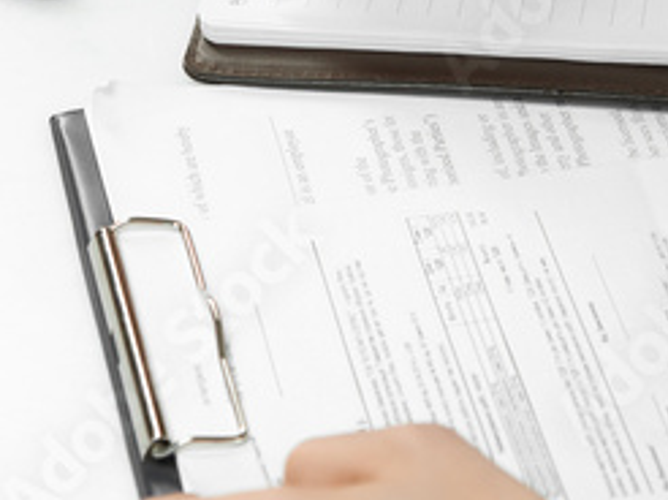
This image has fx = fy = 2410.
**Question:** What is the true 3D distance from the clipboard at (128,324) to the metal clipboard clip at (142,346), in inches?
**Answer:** About 0.3 in

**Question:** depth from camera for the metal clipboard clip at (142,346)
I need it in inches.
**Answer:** About 26.0 in

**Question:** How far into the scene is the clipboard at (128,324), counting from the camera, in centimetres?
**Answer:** About 66.5 cm

